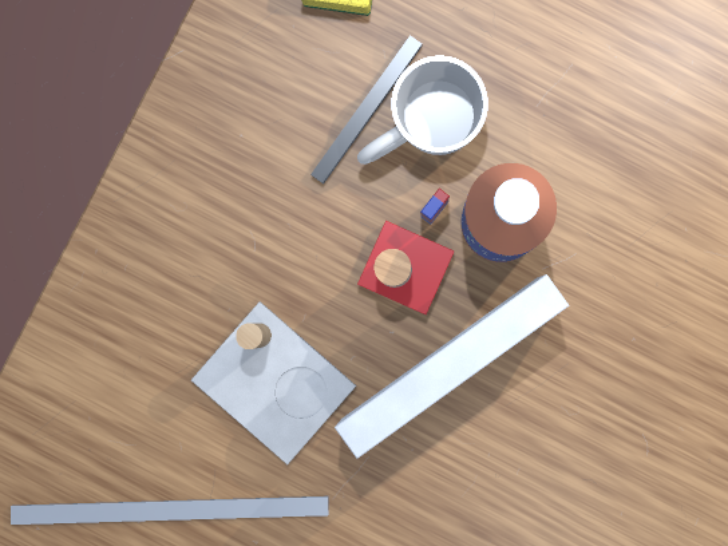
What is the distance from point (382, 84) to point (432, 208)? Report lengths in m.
about 0.12 meters

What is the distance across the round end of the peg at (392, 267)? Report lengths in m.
about 0.03 meters

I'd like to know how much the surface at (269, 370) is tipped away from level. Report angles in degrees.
about 0°

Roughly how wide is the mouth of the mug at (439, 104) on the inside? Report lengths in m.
about 0.07 meters

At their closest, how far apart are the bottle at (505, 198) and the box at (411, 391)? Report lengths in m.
about 0.02 meters

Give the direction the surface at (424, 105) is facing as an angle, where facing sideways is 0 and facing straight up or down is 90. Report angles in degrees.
about 90°

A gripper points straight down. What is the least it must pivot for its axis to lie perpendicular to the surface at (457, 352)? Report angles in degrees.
about 1°

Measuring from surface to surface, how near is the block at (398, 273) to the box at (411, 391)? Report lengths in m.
about 0.03 meters

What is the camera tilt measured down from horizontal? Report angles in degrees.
about 87°

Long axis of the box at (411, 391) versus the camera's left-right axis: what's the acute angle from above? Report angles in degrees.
about 36°

